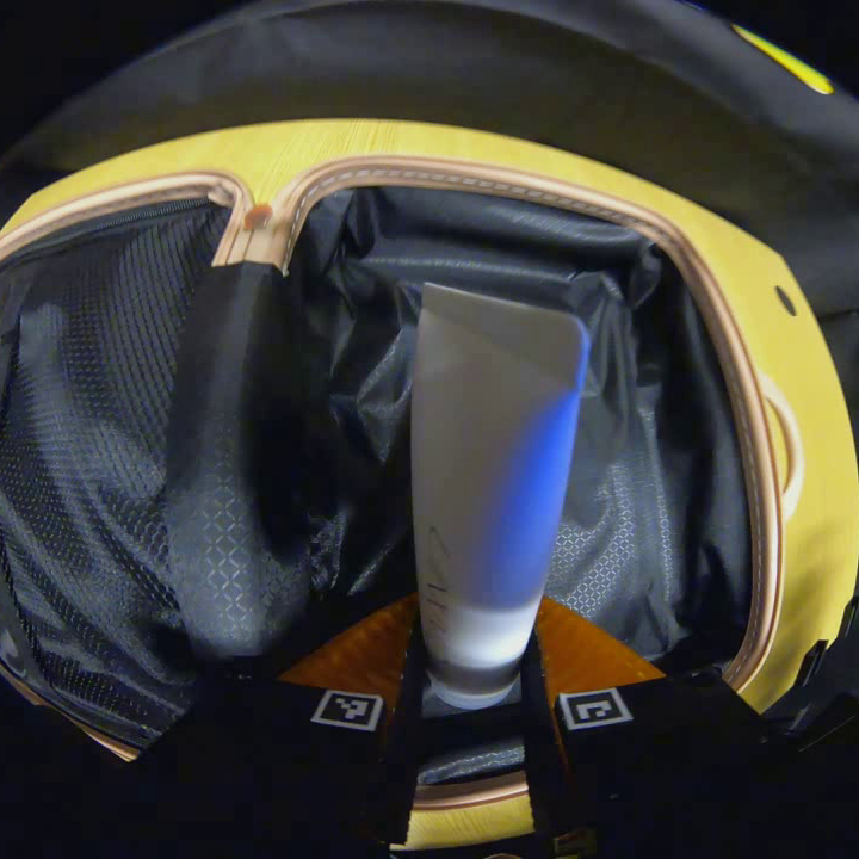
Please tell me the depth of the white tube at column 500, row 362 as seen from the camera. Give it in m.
0.059
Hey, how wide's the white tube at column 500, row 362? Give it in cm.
3.0
